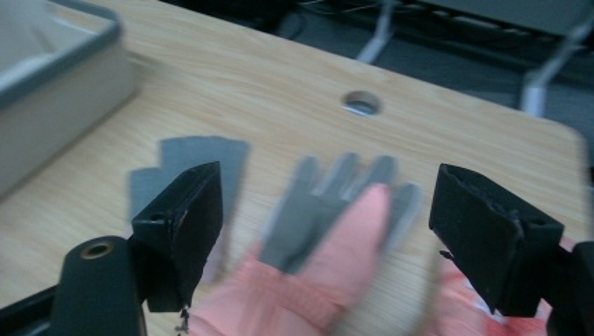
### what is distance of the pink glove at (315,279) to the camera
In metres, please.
The camera is 0.21 m from the pink glove at (315,279).

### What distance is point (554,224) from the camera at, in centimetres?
Maybe 6 cm.

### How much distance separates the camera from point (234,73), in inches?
16 in from the camera.

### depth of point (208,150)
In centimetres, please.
Approximately 32 cm.

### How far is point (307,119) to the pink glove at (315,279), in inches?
Roughly 8 in.

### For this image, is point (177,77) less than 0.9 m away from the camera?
yes

